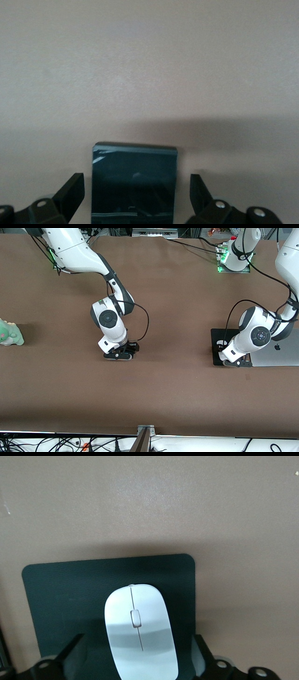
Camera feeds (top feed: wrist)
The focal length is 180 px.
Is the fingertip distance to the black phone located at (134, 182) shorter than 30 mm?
yes
